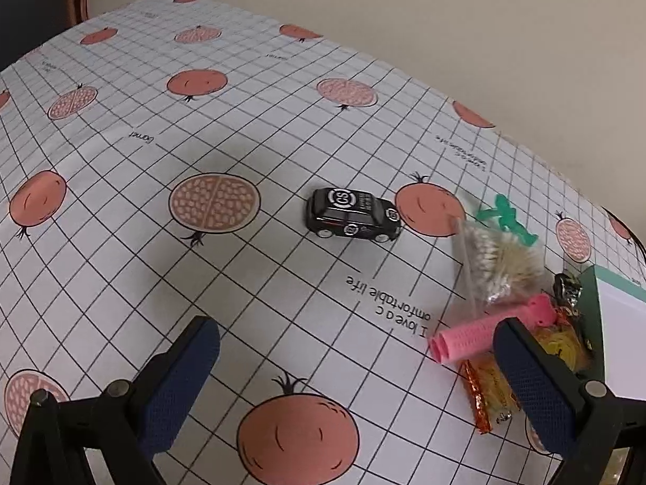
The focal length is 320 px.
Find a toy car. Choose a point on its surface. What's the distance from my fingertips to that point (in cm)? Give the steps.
Where the fingertips would meet: at (352, 310), depth: about 13.1 cm
Toy car: at (333, 210), depth: about 22.3 cm
Ahead = object depth - fingertip depth = 22.3 - 13.1 = 9.2 cm
Right of the fingertips: about -1.3 cm
Down from the fingertips: about -4.6 cm
Distance = sqrt(ahead^2 + right^2 + down^2) = sqrt(9.2^2 + (-1.3)^2 + (-4.6)^2) = 10.4 cm
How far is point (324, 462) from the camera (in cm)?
15.1
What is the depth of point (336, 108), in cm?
33.9
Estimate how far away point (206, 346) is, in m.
0.092
